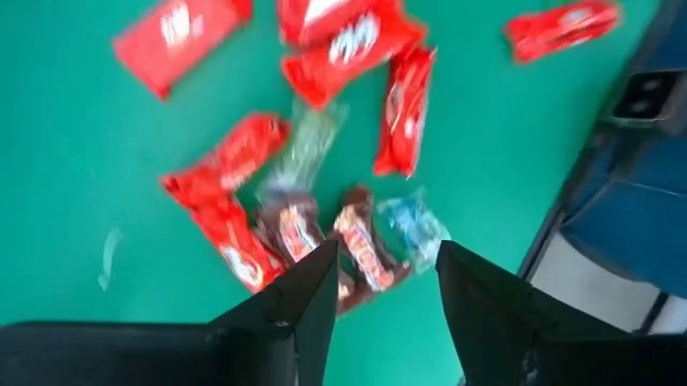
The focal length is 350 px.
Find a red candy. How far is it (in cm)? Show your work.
Location: (411, 64)
Edges: (394, 171), (415, 47)
Size in the image = sqrt((415 - 394)^2 + (171 - 47)^2) = 126 px
Physical size: about 8.5 cm
Depth = focal length * physical size / size in the image = 350 * 8.5 / 126 = 23.6 cm
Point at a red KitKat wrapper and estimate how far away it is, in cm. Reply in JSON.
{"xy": [185, 27], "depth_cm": 20.0}
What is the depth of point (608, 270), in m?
0.320
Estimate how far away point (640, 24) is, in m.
0.290
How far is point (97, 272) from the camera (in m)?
0.225
